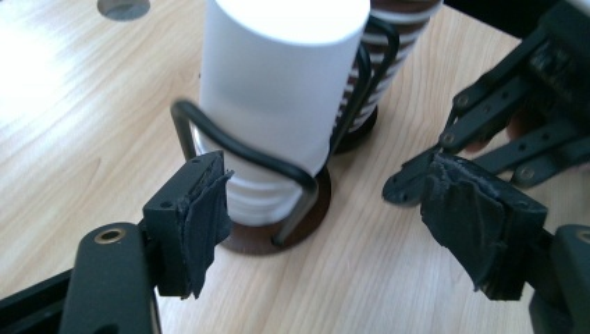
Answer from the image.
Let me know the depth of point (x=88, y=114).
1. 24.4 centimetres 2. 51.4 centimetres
1. 24.4 centimetres
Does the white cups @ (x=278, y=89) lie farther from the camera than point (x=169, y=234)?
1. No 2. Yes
2. Yes
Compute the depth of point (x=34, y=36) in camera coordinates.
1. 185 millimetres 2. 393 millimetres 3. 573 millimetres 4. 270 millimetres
4. 270 millimetres
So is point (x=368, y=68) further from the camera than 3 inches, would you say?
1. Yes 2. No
1. Yes
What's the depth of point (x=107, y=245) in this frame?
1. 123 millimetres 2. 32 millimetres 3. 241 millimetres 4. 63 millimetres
4. 63 millimetres
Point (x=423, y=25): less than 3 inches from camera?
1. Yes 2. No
2. No
